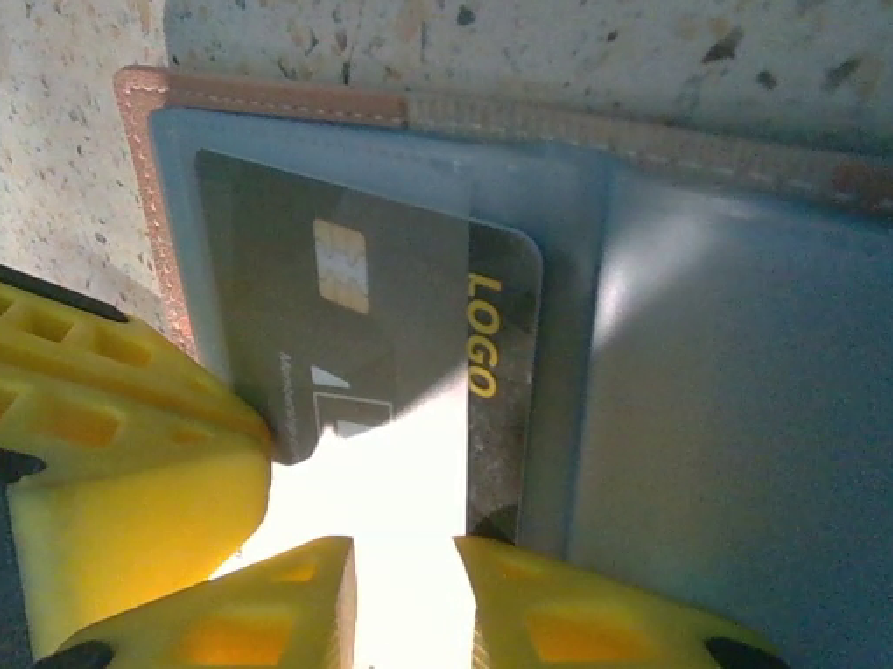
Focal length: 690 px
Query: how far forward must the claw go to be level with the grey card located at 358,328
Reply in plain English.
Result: Looks like 1.1 centimetres.
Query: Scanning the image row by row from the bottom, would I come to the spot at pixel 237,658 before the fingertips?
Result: Yes.
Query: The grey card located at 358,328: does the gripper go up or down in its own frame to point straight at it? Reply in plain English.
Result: It's up.
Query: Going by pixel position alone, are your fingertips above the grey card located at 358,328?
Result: No.
